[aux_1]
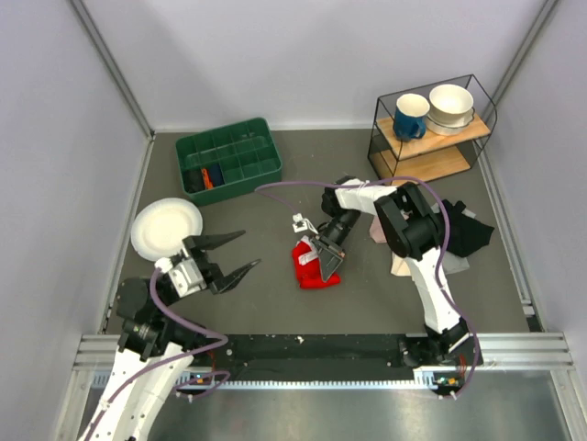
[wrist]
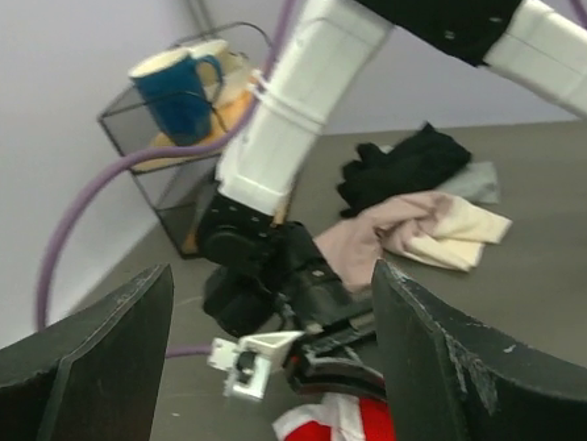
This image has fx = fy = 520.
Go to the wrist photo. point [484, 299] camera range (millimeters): 540
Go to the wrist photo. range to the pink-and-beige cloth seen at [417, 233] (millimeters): 623
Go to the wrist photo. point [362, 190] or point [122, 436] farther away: point [362, 190]
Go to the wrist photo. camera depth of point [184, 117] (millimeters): 657
